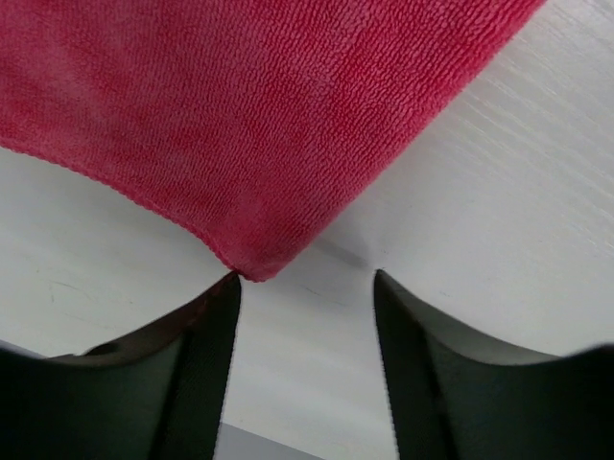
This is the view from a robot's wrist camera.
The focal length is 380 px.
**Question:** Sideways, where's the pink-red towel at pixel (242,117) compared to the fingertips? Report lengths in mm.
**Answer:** I'd say 18 millimeters to the left.

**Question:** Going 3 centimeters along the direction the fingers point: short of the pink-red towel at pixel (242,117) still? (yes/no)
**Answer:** No.

